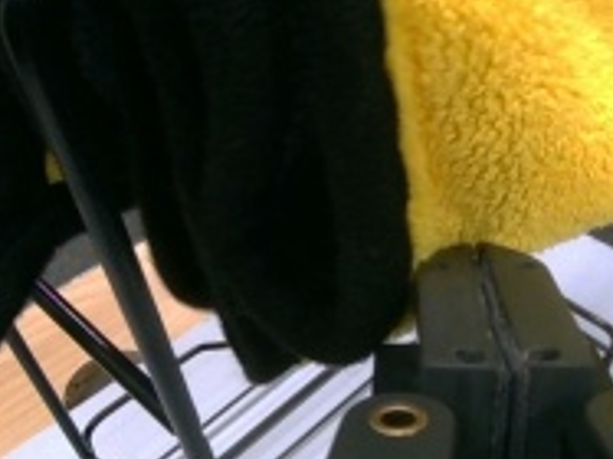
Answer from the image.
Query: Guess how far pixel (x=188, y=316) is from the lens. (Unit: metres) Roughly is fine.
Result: Around 0.40 m
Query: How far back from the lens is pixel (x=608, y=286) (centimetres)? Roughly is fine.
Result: Around 39 cm
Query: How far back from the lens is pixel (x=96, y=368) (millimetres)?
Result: Around 394 mm
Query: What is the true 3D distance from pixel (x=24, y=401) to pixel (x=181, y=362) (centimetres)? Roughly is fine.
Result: Around 9 cm
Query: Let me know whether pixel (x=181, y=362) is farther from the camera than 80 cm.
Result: No
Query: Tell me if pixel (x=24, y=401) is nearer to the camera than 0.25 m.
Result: No
